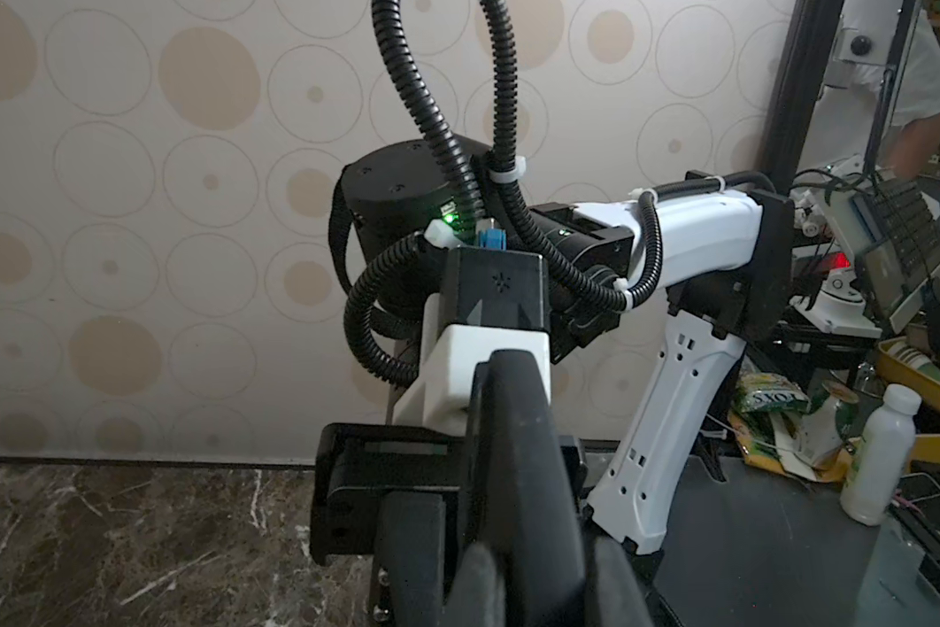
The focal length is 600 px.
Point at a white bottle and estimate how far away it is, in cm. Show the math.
Pixel: (879, 462)
Endpoints: (858, 520), (906, 388)
Apparent size = sqrt((906 - 858)^2 + (520 - 388)^2) = 140 px
True size ≈ 19.0 cm
Distance = focal length * true size / apparent size = 600 * 19.0 / 140 = 81.4 cm
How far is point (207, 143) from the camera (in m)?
0.69
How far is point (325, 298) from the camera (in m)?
0.76
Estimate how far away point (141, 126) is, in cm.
67.0
